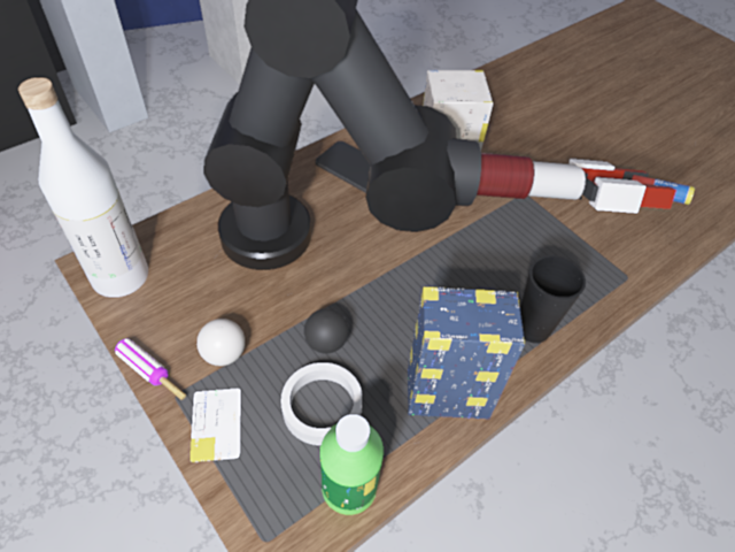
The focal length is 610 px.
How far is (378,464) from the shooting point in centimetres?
58.2

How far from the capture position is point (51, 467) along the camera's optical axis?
1481 millimetres

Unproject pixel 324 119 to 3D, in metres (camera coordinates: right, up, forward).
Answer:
(-0.166, 0.605, 2.347)

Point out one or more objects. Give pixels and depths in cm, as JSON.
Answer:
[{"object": "ball", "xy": [326, 330], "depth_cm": 73.5}, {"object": "box", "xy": [463, 352], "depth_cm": 61.0}, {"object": "cup", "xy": [544, 306], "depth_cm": 72.4}]

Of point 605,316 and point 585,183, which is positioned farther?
point 605,316

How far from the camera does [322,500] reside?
662mm

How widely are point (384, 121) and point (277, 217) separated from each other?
24.2 centimetres

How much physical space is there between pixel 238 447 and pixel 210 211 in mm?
381

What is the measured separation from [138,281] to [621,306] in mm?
663

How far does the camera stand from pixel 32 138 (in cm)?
219.0

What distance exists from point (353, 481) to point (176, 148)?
1.884m

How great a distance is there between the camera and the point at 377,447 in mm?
582

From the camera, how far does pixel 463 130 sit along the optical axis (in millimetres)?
834

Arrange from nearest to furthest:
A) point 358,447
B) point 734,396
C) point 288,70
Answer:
point 358,447
point 288,70
point 734,396

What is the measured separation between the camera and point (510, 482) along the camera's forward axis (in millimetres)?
1507

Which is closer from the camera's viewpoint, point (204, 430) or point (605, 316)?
point (204, 430)

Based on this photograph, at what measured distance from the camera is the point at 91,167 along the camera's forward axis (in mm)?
671

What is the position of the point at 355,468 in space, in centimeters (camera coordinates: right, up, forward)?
(-1.1, -18.0, 56.7)
